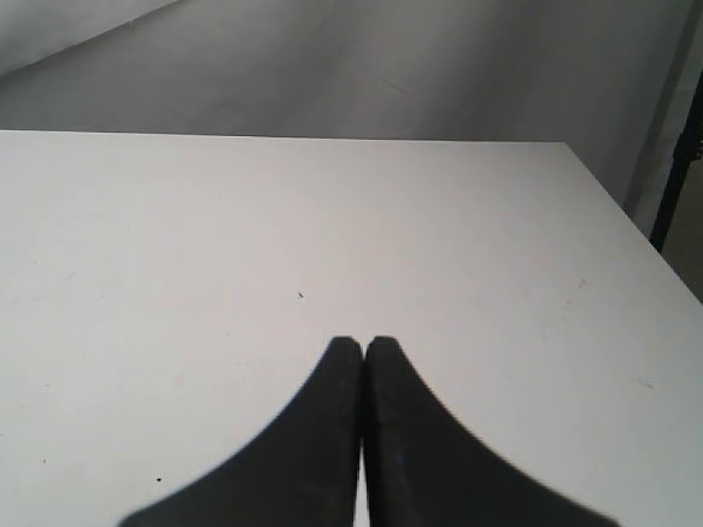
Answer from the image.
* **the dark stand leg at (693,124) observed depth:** 82.1 cm
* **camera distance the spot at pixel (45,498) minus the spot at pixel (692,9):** -51.5 cm
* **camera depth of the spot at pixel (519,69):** 86.1 cm
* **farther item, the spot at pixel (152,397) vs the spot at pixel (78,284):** The spot at pixel (78,284)
